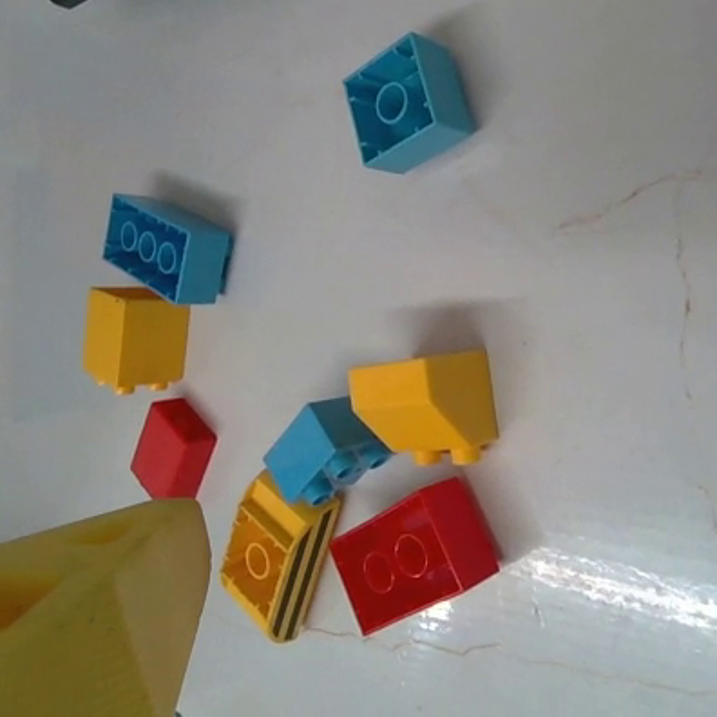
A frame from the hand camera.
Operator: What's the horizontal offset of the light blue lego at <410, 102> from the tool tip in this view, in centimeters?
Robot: 1.8 centimeters left
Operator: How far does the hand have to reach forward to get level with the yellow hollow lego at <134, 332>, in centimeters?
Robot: 19.1 centimeters
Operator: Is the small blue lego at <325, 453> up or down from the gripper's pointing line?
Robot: down
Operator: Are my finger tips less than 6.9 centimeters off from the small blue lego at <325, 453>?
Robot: no
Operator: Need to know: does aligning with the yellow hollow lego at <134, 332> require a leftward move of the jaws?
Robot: yes
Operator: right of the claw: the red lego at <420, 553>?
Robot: no
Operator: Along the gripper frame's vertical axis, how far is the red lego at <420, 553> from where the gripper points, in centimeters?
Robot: 9.8 centimeters down
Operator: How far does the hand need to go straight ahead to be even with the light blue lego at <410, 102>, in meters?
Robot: 0.152 meters
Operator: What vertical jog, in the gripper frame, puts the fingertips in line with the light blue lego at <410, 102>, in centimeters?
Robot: 2.3 centimeters up
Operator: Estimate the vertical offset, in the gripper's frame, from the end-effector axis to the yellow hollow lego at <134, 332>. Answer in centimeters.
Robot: 8.3 centimeters down
